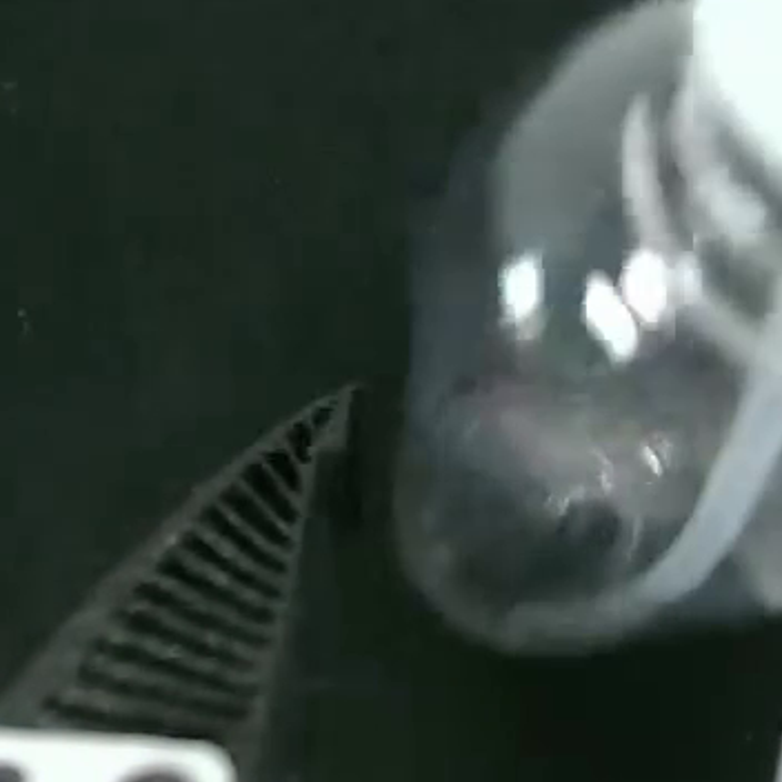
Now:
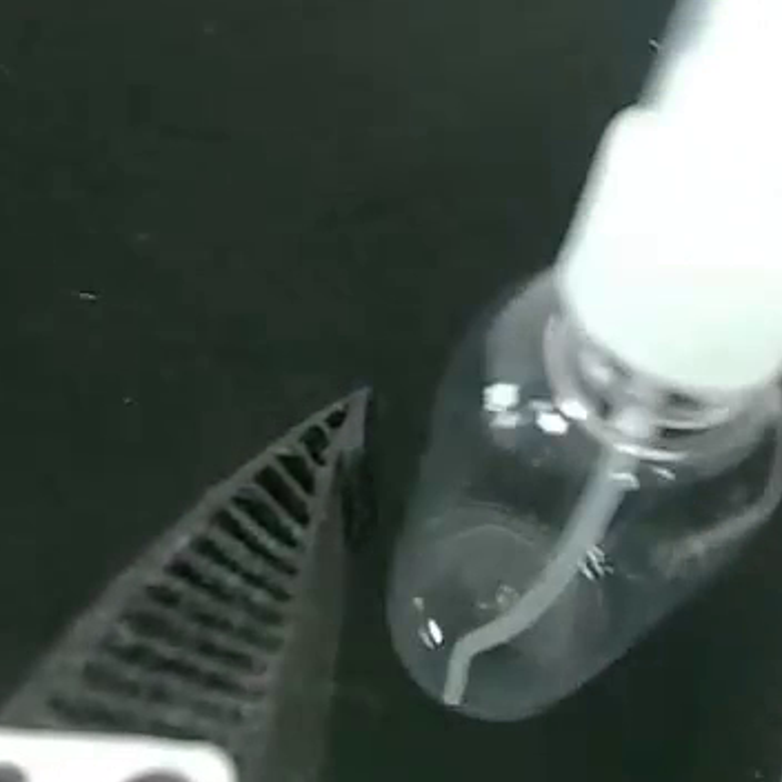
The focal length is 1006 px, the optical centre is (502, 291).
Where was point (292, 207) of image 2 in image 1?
[212, 16]
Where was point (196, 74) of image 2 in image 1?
out of view
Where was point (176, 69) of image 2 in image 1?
out of view
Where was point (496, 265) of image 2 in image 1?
[499, 41]
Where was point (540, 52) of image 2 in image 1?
out of view
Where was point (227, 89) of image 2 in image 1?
out of view
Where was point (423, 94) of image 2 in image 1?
out of view
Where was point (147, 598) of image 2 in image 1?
on the gripper
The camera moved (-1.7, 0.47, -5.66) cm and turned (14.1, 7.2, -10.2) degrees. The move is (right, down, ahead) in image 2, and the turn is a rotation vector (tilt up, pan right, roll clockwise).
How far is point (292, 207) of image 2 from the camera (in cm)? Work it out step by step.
In image 1: (212, 16)
Lens distortion: small
Without the rotation = (212, 16) rotated by (-14.1, -7.2, 10.2) degrees = (117, 206)
Shift in x = 117 − 292 = -175 px
Pixels from centre = 117 − 502 = -385 px
Depth = (focal length × move right − pixels from centre × move ahead) ÷ shift = (1006 × (-1.7) − (-385) × (-5.66)) ÷ (-175) = (-1710.2 − 2179.1) ÷ (-175) = -3889.3 ÷ (-175) = 22.2 cm
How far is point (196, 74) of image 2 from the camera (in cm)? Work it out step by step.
In image 1: out of view, so can't triangulate
Depth ≈ 23.9 cm
